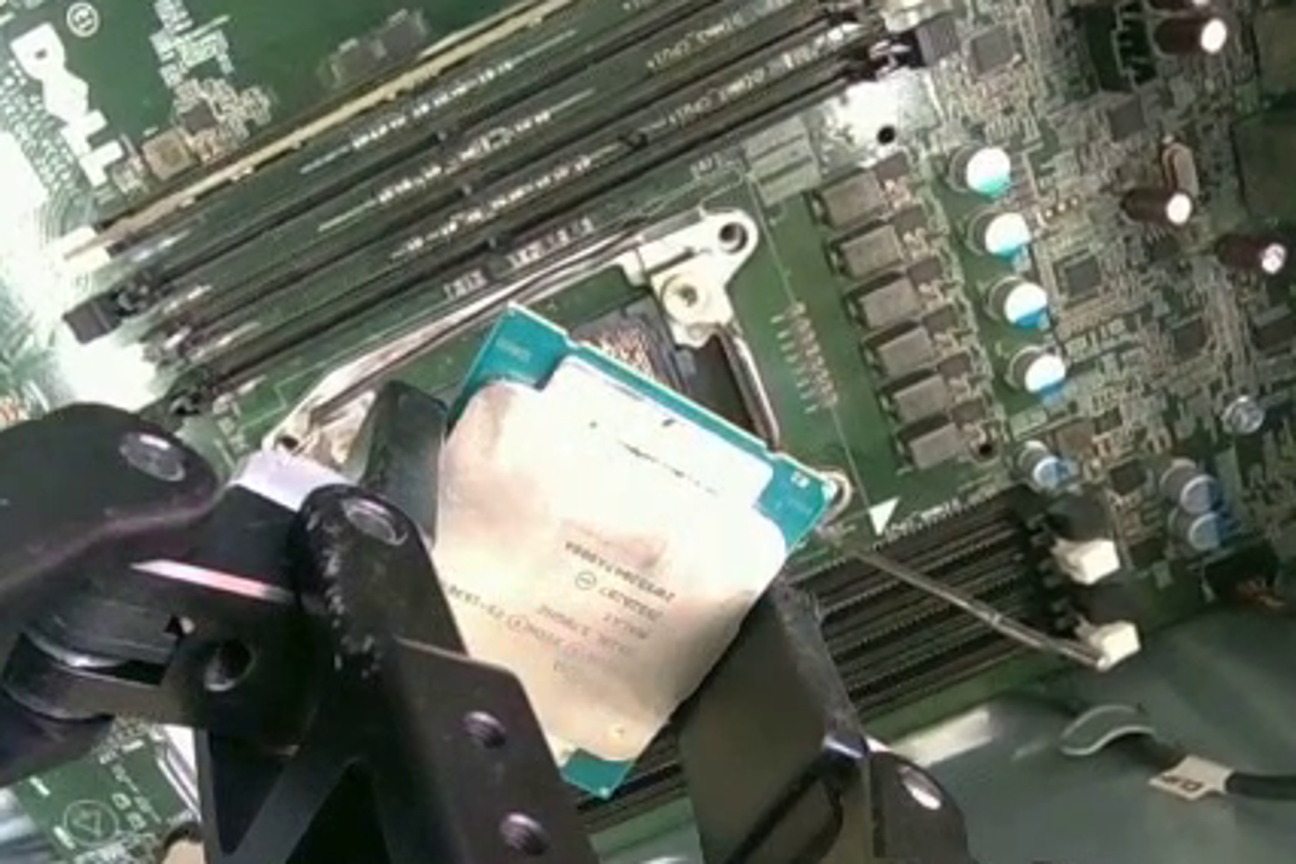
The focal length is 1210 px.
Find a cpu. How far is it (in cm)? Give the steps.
Pixel: (603, 570)
Edges: (450, 426), (726, 646)
Span in the image = √((726 - 450)² + (646 - 426)²) = 353 px
True span ≈ 4.4 cm
Depth = focal length · true span / span in the image = 1210 · 4.4 / 353 = 15.1 cm
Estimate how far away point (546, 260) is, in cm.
22.5
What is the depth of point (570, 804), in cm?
8.6
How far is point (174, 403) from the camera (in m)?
0.23
